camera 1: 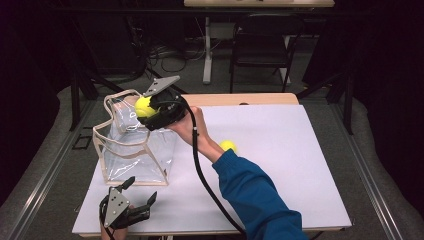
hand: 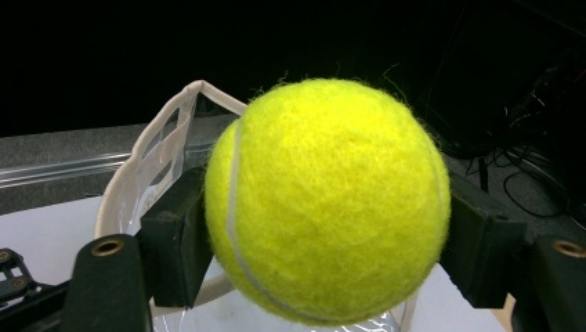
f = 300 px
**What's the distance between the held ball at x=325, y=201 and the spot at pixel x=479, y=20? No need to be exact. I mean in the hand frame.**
I'd say 1.51m.

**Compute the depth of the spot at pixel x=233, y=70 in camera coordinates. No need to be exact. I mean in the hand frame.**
I'd estimate 1.26m.

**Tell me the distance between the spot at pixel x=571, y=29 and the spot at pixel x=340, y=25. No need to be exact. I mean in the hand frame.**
Around 0.74m, point to point.

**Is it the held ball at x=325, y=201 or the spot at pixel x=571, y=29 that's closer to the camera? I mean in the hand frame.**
The held ball at x=325, y=201, I think.

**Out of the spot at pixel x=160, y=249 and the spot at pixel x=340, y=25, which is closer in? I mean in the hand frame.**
It's the spot at pixel x=160, y=249.

